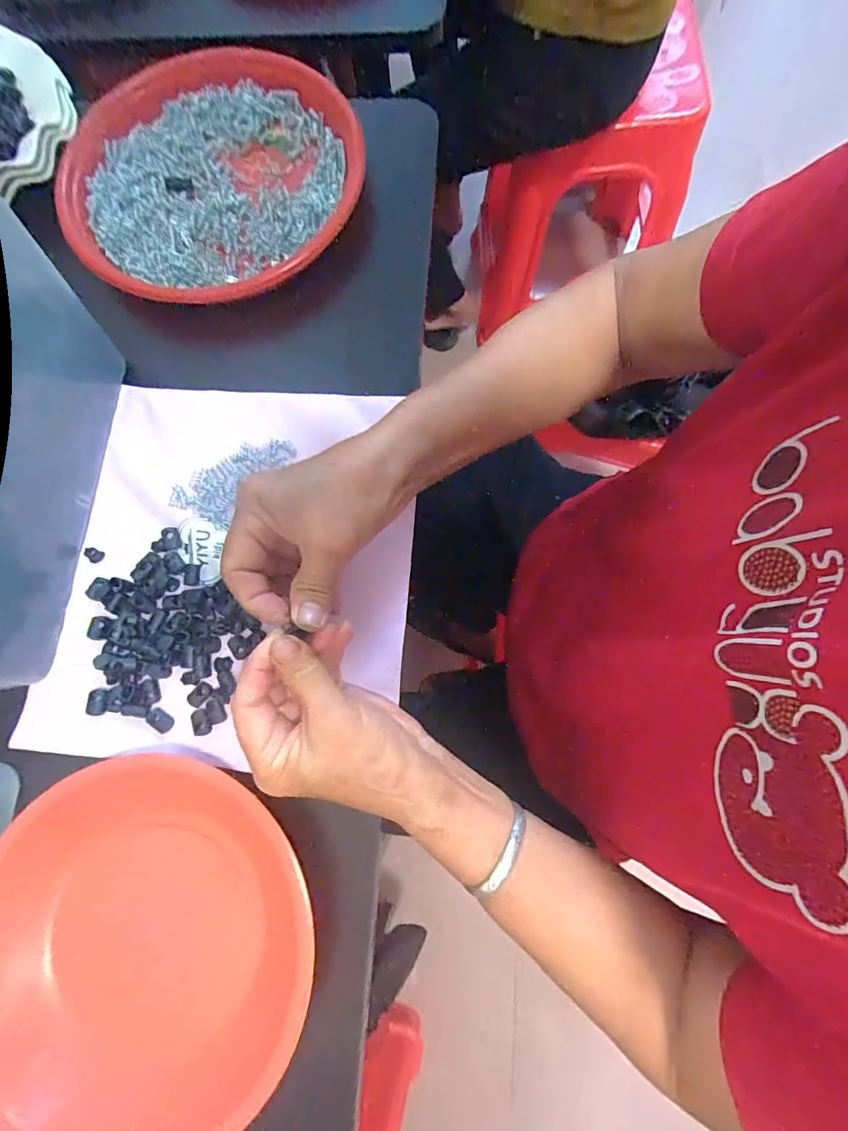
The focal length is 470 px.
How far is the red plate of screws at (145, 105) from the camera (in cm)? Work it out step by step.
Endpoints: (55, 174), (365, 174)
Real size ≈ 24.6 cm
Apparent size = 365 − 55 = 310 px
Distance from the camera = focal length × real size ÷ apparent size = 470 × 24.6 ÷ 310 = 37.3 cm
